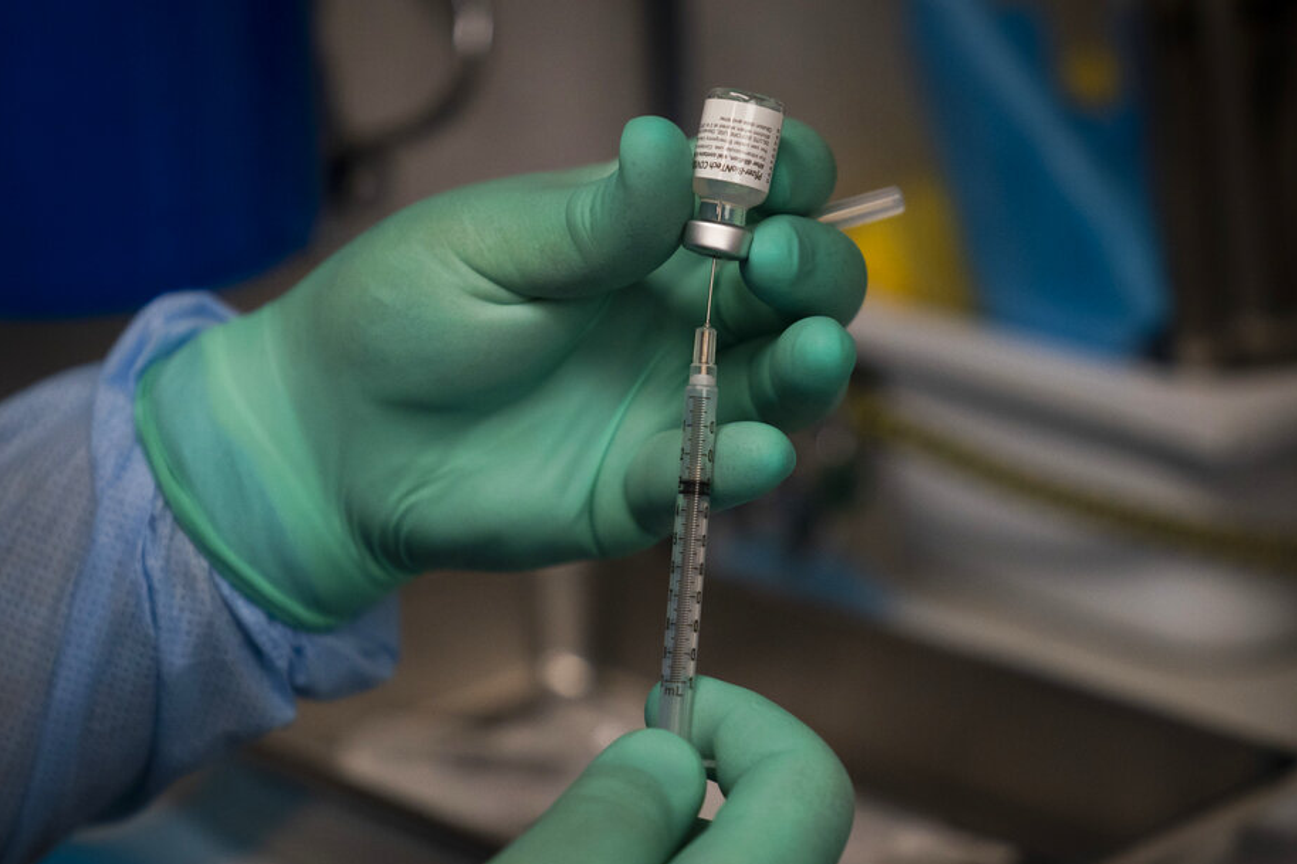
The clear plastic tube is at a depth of 435mm.
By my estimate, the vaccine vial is 396mm from the camera.
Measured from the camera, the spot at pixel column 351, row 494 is 469mm away.
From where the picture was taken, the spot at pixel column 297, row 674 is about 485mm away.
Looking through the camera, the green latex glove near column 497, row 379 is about 452mm away.
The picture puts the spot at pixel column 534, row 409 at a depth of 466mm.
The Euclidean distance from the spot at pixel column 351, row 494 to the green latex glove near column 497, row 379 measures 45mm.
